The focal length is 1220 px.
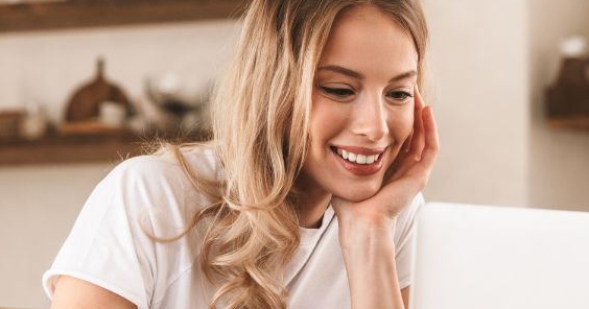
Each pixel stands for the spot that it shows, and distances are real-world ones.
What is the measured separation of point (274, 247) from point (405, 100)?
264 mm

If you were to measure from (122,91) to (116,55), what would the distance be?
0.18 m

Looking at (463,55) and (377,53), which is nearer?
(377,53)

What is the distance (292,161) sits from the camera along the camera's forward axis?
161 cm

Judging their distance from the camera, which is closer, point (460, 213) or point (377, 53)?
point (460, 213)

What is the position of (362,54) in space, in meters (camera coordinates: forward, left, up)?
(1.56, -0.09, 0.13)

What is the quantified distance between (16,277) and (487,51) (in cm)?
173

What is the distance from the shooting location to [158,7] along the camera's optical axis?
3.83 meters

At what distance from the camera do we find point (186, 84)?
12.9 feet

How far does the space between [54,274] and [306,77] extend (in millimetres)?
390

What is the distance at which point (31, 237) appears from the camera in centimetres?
413

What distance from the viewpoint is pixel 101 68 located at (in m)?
4.00

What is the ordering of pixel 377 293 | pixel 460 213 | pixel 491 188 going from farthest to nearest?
pixel 491 188
pixel 377 293
pixel 460 213

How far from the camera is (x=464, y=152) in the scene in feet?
12.3

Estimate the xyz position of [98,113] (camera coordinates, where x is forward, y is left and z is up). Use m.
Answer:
(3.98, 0.63, 0.13)

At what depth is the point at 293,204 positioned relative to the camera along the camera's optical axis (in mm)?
1703

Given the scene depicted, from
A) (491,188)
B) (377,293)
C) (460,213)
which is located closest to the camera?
(460,213)

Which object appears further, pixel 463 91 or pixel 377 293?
pixel 463 91

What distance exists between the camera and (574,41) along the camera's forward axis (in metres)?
3.70

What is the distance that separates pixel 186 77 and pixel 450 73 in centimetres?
86

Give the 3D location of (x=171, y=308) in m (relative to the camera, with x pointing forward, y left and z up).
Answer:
(1.59, 0.16, -0.20)

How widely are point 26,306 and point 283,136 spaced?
8.83ft

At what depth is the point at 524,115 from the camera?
3.70 metres
